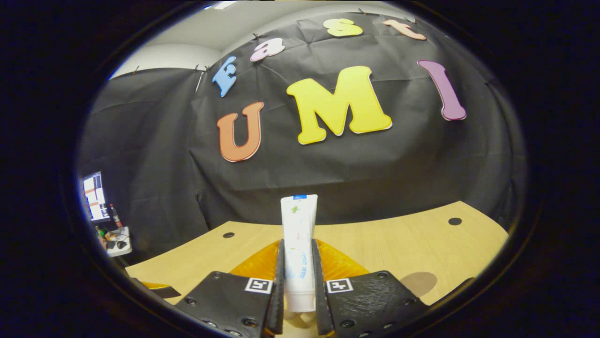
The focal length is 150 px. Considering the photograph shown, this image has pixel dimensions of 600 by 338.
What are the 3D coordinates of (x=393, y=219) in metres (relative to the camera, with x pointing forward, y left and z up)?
(0.440, -0.326, -0.187)

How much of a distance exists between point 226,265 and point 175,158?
878 mm

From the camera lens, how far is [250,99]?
69.5 centimetres

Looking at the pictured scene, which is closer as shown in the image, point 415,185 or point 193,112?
point 415,185

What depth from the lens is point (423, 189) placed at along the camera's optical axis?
1.336 feet

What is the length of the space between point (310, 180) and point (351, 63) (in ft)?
1.976

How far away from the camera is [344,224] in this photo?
520 millimetres

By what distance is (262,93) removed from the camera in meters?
0.657

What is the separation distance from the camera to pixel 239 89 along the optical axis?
0.725 m

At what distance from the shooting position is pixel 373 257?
0.913 ft

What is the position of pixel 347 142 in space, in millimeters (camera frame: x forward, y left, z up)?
(514, -167, 127)

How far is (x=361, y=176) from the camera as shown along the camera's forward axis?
50.0 centimetres

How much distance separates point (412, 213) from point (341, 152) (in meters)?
0.392

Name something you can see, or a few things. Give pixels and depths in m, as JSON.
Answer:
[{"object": "toothpaste", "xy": [298, 244], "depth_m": 0.118}]

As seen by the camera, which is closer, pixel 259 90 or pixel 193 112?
pixel 259 90

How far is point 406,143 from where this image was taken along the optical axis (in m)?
0.411

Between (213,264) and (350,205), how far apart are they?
52.7cm

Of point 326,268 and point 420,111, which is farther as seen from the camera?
point 420,111
